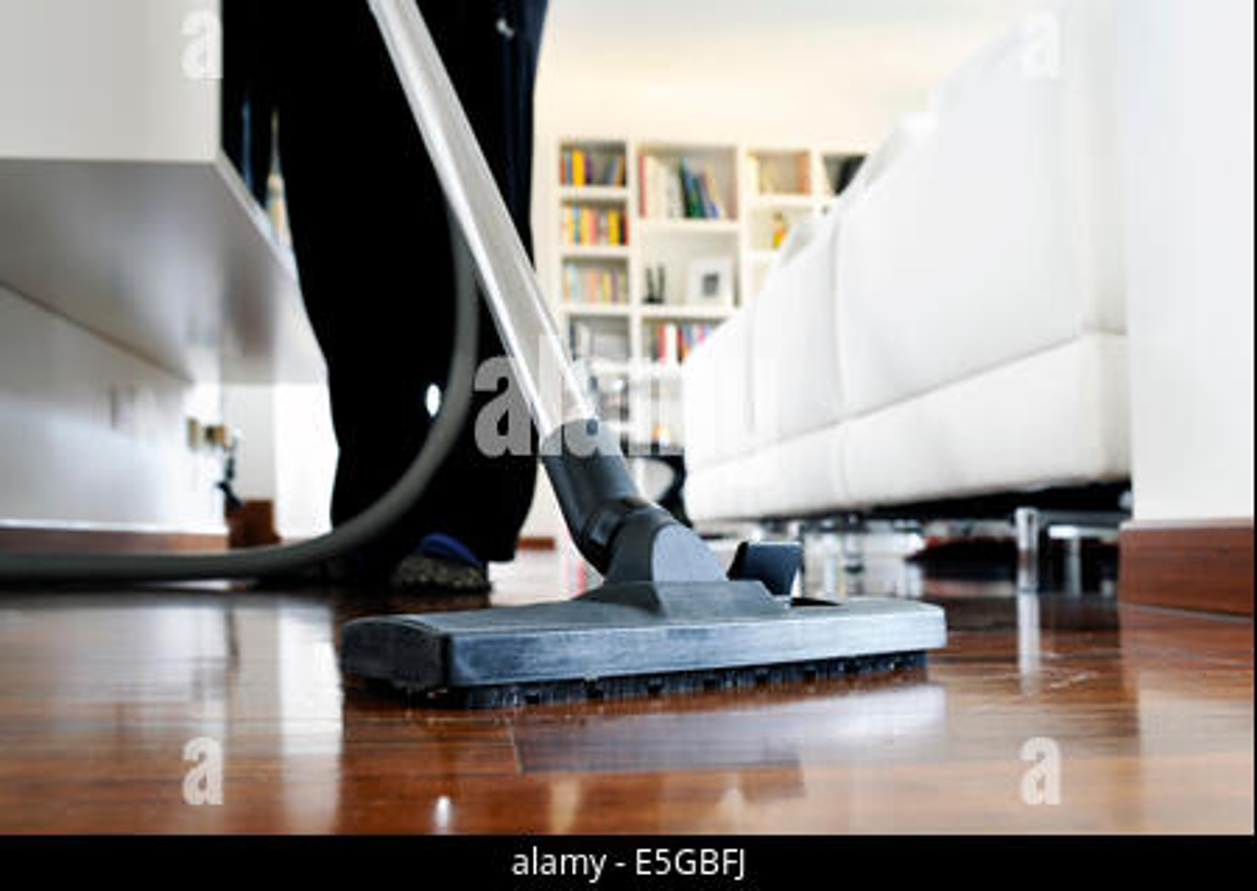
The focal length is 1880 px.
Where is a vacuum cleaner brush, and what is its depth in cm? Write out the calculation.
Location: (632, 643)
Endpoints: (342, 660), (939, 627)
Size in pixels = sqrt((939 - 342)**2 + (660 - 627)**2) = 598 px
True size ~ 29.0 cm
Depth = focal length * true size / size in pixels = 1880 * 29.0 / 598 = 91.2 cm
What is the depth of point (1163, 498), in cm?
133.3
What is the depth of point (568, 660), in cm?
89.3
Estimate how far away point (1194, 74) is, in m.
1.262
